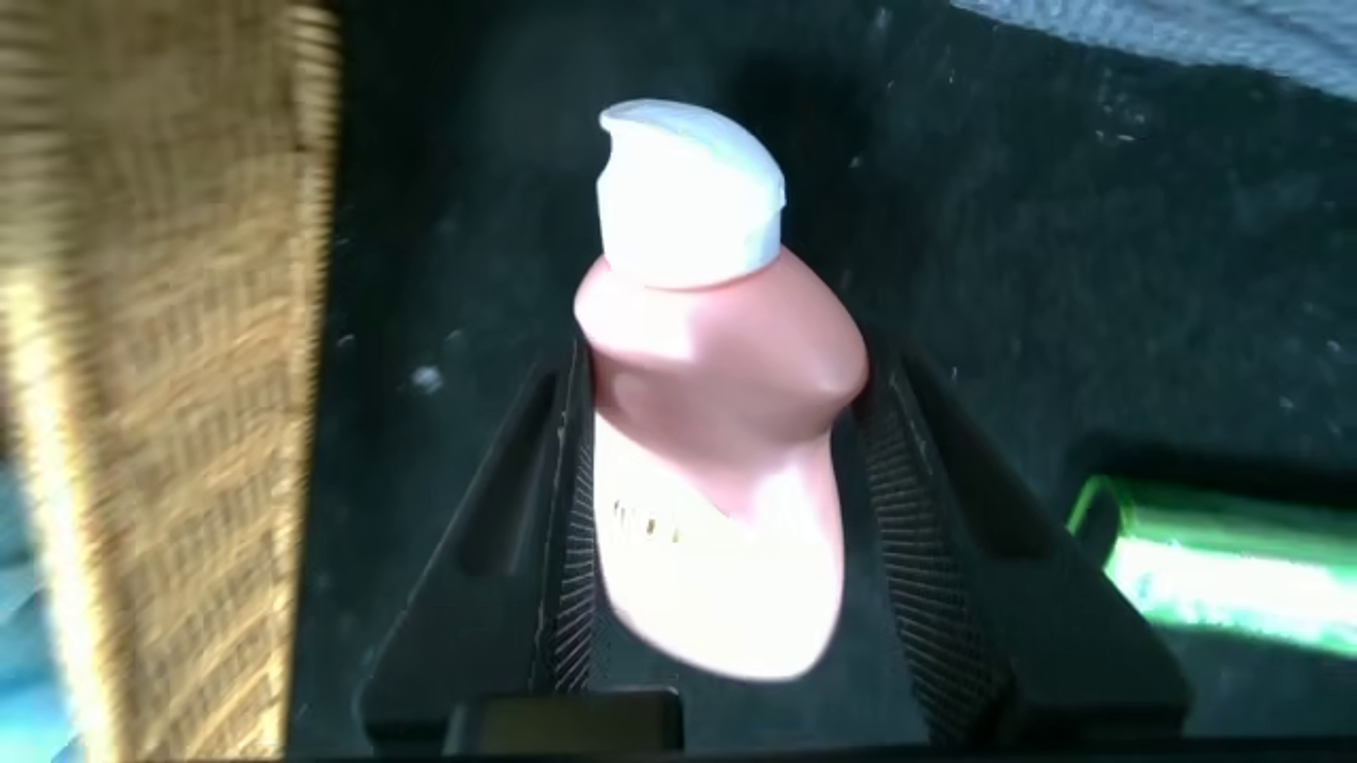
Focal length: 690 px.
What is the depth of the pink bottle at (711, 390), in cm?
10.9
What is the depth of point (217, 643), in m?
0.180
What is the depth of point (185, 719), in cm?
17.8
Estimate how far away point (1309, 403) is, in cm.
13.1
